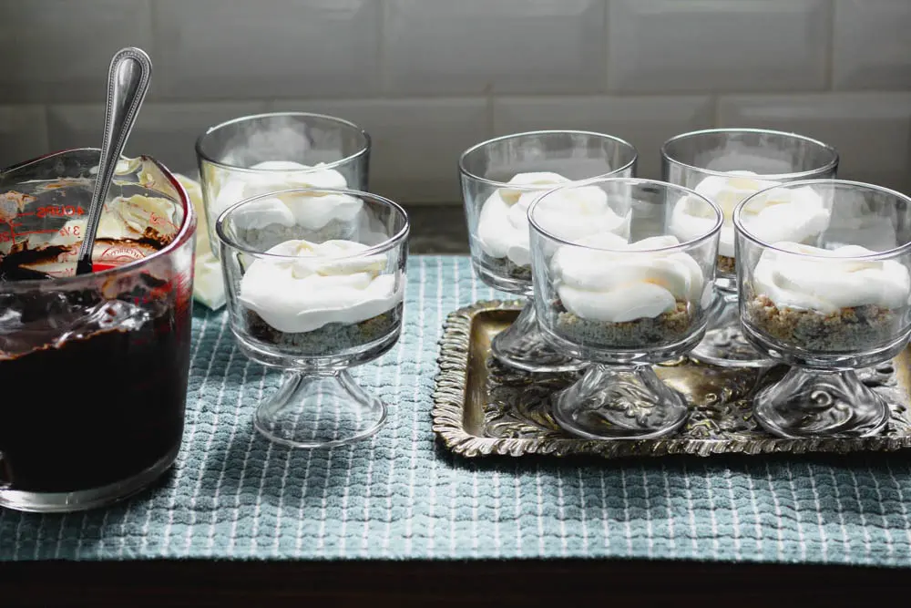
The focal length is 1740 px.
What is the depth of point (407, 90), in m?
1.072
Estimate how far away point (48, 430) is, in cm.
73.1
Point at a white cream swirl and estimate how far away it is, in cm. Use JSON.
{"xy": [758, 215], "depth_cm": 83.8}
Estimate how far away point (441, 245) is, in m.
1.044
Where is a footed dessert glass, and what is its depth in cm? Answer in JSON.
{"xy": [314, 307], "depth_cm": 76.7}
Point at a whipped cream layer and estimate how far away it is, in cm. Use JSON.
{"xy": [318, 285], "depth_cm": 76.9}
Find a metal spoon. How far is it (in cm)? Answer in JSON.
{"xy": [116, 134], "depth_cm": 77.4}
